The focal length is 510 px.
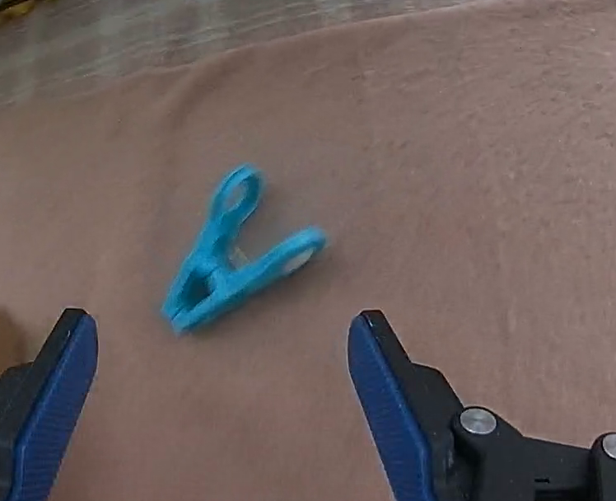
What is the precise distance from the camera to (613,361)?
0.128 meters

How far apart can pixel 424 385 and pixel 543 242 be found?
0.071m

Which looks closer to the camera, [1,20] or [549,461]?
[549,461]

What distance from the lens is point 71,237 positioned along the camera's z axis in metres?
0.174

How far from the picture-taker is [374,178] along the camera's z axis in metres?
0.153

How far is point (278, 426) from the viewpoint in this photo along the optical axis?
0.147 m

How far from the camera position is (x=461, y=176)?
0.147 m

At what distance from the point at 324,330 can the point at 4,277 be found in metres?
0.130

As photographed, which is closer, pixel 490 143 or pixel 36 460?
pixel 36 460

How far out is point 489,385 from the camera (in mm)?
135

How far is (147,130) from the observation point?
0.571 feet

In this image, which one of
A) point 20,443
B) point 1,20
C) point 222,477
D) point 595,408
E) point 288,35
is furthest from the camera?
point 1,20

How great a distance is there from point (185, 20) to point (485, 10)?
11.4cm

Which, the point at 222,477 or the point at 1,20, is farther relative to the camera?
the point at 1,20

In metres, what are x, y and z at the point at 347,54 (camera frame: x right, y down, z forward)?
(0.015, -0.064, 0.160)

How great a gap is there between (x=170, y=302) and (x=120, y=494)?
2.87 inches

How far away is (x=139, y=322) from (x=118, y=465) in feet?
0.169

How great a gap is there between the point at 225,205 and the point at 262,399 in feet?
0.194

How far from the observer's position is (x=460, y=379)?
138 millimetres

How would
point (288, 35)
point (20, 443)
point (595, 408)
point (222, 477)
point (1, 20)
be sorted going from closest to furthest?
point (20, 443) → point (595, 408) → point (222, 477) → point (288, 35) → point (1, 20)

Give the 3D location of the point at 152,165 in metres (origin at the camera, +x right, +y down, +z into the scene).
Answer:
(-0.054, -0.030, 0.171)

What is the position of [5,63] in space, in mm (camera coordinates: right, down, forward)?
(-146, -90, 204)

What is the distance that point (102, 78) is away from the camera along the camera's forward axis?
0.609ft
